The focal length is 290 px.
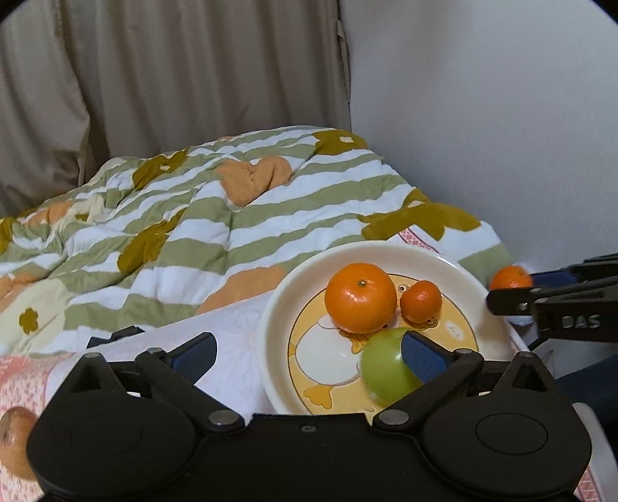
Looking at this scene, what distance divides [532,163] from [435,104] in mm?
350

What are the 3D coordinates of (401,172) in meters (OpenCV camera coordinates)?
(0.343, -0.359, 0.997)

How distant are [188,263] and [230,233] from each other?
15.9 cm

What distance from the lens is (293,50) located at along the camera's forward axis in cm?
99.4

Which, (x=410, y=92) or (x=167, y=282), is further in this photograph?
(x=410, y=92)

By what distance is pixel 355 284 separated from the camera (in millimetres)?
218

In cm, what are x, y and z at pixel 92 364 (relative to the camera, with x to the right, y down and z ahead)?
(-7.5, 3.3, 7.5)

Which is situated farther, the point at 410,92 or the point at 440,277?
the point at 410,92

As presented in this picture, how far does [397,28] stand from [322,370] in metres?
0.99

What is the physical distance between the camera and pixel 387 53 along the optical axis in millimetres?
762

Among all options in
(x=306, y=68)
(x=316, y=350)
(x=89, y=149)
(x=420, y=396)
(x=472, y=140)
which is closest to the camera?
(x=420, y=396)

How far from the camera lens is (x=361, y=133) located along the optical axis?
1.14m

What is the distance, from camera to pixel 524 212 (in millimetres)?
552

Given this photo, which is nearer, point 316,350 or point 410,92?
point 316,350

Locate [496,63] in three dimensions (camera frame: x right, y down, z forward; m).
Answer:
(0.438, -0.482, 0.434)

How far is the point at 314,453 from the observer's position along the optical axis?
0.05 meters

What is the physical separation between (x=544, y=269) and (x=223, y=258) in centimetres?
75.9

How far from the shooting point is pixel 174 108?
1.00m

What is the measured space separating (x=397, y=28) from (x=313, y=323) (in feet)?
3.14

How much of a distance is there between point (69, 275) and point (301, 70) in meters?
1.20

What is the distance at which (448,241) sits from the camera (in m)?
0.44

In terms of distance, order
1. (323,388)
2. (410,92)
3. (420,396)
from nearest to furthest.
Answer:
(420,396) → (323,388) → (410,92)

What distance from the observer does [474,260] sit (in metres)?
0.43
